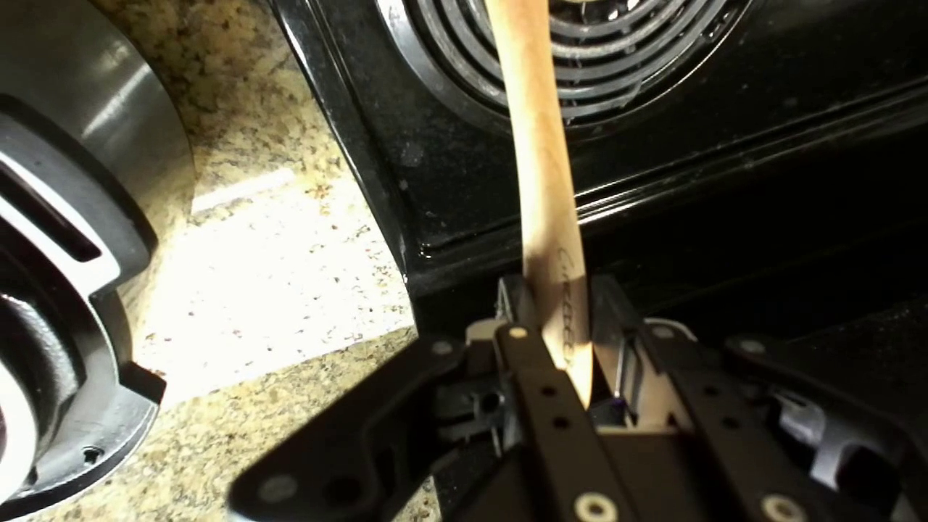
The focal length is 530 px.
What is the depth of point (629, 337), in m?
0.13
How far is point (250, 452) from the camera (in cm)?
44.1
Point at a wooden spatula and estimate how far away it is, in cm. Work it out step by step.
Location: (552, 249)
Edges: (520, 205), (573, 197)
Apparent span = sqrt((573 - 520)^2 + (205 - 197)^2) = 54 px
Real span ≈ 1.6 cm
Distance = focal length * real span / apparent span = 530 * 1.6 / 54 = 15.7 cm
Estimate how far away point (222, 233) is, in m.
0.40
